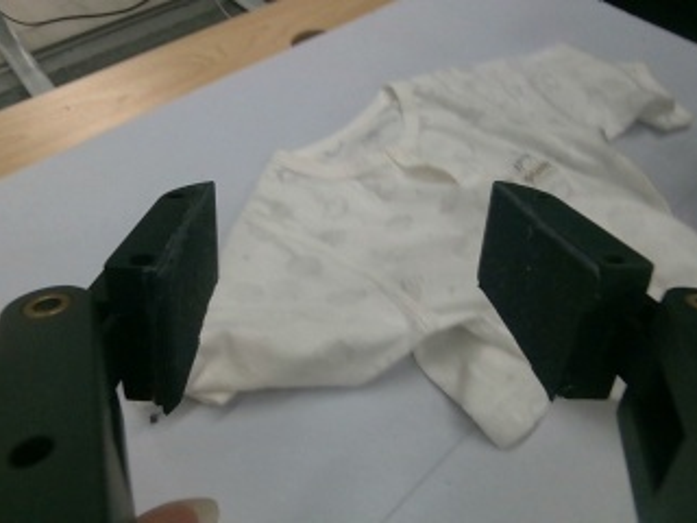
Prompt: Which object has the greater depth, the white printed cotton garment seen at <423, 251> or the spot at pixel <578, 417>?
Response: the white printed cotton garment seen at <423, 251>

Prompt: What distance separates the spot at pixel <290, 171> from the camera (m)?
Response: 0.312m

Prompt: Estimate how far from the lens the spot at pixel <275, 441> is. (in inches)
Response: 8.5in

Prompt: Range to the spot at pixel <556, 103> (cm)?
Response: 38.1cm

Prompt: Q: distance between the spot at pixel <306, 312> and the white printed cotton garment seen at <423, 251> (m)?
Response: 0.082m

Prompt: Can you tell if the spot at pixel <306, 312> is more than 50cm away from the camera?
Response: no

